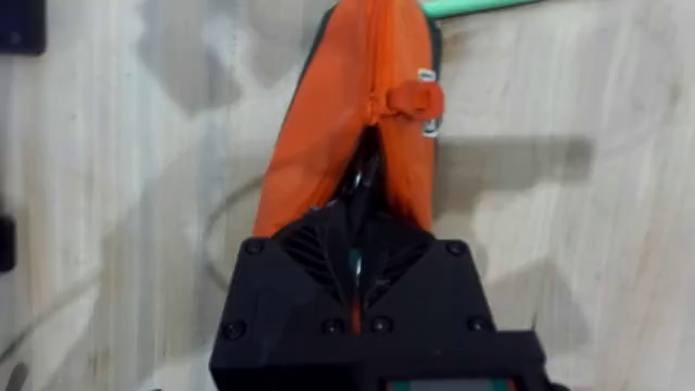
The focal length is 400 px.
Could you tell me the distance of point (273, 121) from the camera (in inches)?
11.01

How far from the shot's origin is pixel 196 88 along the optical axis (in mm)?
284

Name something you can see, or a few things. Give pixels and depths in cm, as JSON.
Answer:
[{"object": "thin dark pen", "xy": [361, 178], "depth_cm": 19.2}, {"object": "bag", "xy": [348, 120], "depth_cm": 19.2}]

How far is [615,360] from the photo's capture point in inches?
10.55

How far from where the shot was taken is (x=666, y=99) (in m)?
0.242

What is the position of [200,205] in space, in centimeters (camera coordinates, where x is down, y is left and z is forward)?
(1.2, 11.3, 29.6)

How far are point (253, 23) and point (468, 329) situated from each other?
242 millimetres

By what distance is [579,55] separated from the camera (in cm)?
24.6

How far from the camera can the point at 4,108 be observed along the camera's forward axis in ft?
1.014

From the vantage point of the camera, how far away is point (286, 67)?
0.273m

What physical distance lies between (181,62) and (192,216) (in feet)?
0.368

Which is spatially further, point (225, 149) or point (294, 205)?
point (225, 149)

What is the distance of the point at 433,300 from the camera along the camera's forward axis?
13.2 cm

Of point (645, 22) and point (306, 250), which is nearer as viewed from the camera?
point (306, 250)

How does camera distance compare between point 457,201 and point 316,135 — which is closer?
point 316,135

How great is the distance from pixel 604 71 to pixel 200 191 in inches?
11.14

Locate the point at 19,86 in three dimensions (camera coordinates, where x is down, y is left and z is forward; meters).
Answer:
(-0.079, 0.256, 0.304)

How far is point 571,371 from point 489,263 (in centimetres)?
9.5
